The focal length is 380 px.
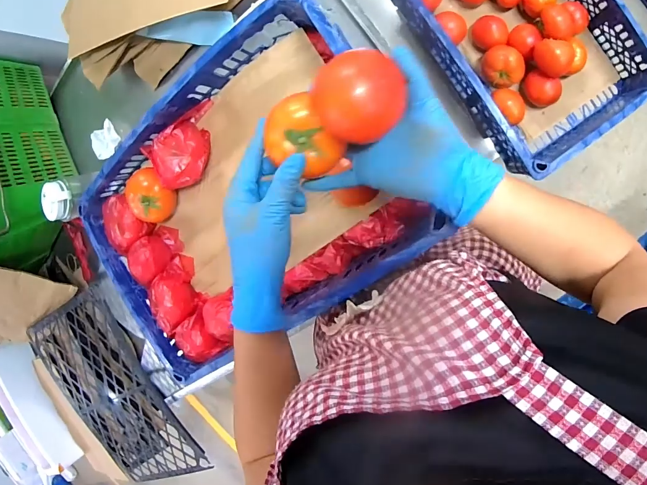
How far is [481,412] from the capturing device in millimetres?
175

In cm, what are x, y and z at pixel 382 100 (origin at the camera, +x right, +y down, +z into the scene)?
(4.2, -10.5, 26.6)

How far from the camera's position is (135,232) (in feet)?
1.839

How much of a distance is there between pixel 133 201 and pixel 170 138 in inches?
4.49

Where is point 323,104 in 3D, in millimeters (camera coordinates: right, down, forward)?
(-2, -102, 273)

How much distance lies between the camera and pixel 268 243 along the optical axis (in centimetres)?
30.7

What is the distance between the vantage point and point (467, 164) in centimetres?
28.9

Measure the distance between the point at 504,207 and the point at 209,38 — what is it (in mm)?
551

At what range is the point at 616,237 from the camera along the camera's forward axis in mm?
264

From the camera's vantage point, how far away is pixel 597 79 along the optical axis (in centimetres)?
56.1

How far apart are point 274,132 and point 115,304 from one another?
0.717 meters

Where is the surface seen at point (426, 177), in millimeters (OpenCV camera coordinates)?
(85, -54, 305)

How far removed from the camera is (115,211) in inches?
21.36

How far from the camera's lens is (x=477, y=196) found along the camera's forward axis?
0.299 meters

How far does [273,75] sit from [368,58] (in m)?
0.257

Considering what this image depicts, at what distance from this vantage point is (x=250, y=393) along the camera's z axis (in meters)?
0.329
